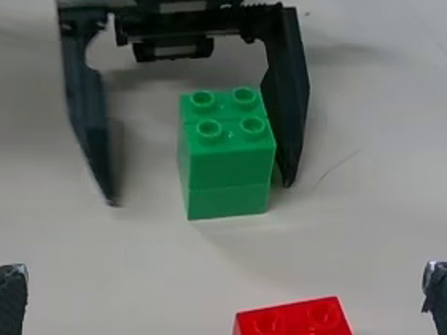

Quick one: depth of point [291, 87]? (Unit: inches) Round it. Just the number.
10
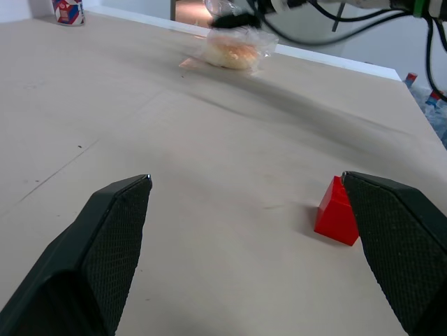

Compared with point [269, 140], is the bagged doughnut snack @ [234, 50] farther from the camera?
Yep
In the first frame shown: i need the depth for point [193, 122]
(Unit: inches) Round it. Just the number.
9
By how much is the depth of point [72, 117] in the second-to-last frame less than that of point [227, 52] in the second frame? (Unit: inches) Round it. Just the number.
9
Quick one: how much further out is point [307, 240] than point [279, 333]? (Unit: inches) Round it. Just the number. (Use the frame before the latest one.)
3
